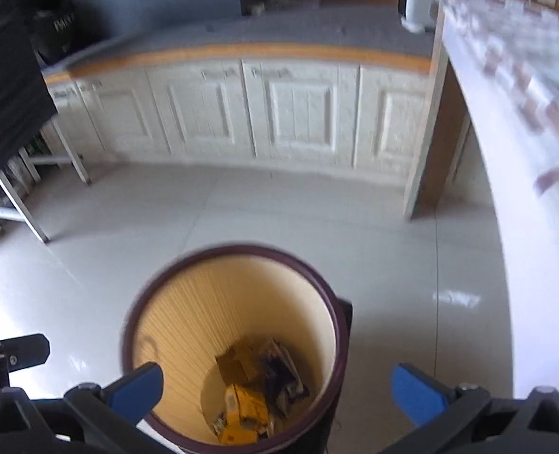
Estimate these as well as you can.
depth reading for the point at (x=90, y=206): 132.7 centimetres.
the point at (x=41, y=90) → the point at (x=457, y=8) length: 132.5 centimetres.
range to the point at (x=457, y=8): 38.4 centimetres.
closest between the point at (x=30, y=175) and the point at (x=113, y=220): The point at (x=113, y=220).
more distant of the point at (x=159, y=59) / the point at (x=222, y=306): The point at (x=159, y=59).
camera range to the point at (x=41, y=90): 104.3 centimetres.
